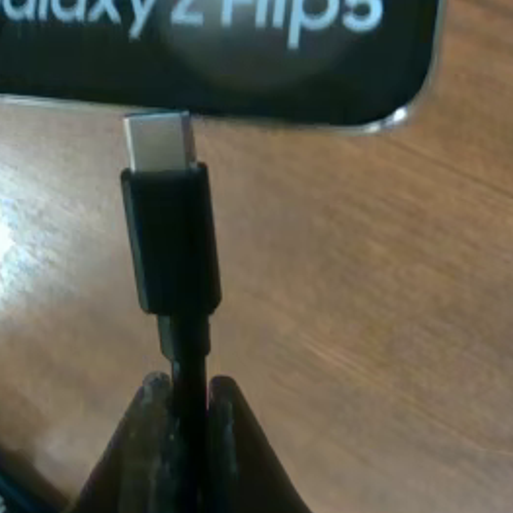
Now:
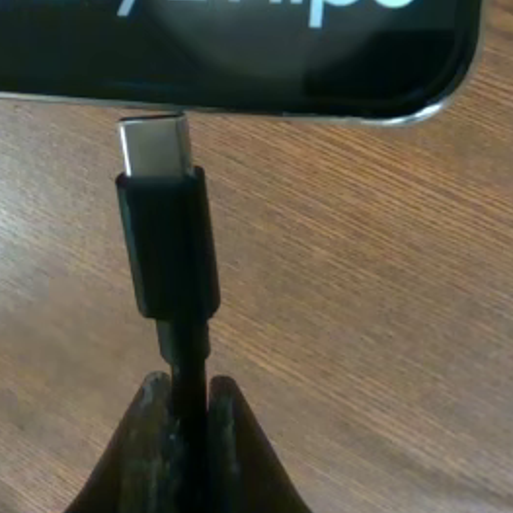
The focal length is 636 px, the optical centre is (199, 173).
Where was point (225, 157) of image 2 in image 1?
[285, 157]
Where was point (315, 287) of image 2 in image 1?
[372, 281]
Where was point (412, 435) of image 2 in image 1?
[468, 428]
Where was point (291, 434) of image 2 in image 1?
[348, 421]
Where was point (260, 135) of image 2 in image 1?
[320, 135]
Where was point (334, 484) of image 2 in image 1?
[390, 472]
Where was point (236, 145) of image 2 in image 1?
[297, 145]
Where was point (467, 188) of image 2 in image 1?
out of view
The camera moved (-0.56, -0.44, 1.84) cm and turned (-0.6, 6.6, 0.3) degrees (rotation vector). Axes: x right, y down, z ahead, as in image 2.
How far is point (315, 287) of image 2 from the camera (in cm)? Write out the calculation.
Match in image 1: (372, 281)
Lens distortion: small
Without the rotation = (372, 281) rotated by (0.6, -6.6, -0.3) degrees = (296, 271)
Shift in x = 296 - 315 = -19 px
Pixels from centre = 296 - 199 = 97 px
Depth = (focal length * move right - pixels from centre * move ahead) / shift = (636 * (-0.56) - 97 * 1.84) / (-19) = (-356.16 - 178.48) / (-19) = -534.64 / (-19) = 28.1 cm
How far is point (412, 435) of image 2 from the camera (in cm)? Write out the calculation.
Match in image 1: (468, 428)
Lens distortion: small
Without the rotation = (468, 428) rotated by (0.6, -6.6, -0.3) degrees = (386, 409)
Shift in x = 386 - 412 = -26 px
Pixels from centre = 386 - 199 = 187 px
Depth = (focal length * move right - pixels from centre * move ahead) / shift = (636 * (-0.56) - 187 * 1.84) / (-26) = (-356.16 - 344.08) / (-26) = -700.24 / (-26) = 26.9 cm
